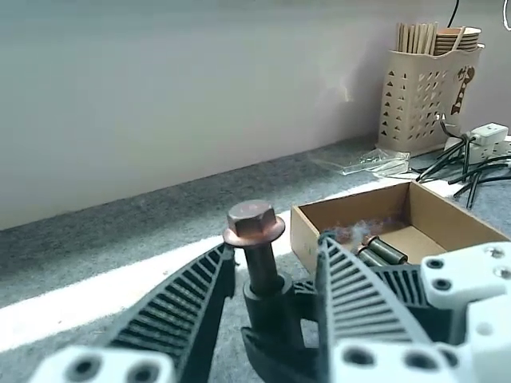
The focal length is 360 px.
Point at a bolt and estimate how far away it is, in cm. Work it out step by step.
Position in the image: (254, 227)
Edges: (251, 288), (255, 200)
Size in the image = sqrt((255 - 251)^2 + (288 - 200)^2) = 88 px
Physical size ≈ 3.1 cm
Distance = focal length * physical size / size in the image = 360 * 3.1 / 88 = 12.7 cm
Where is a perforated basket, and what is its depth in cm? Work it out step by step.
Position in the image: (425, 85)
Edges: (416, 155), (435, 56)
Size in the image = sqrt((435 - 416)^2 + (155 - 56)^2) = 101 px
Physical size ≈ 15.1 cm
Distance = focal length * physical size / size in the image = 360 * 15.1 / 101 = 53.8 cm
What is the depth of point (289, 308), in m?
0.129
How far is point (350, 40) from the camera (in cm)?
57.0
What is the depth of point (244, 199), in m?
0.475
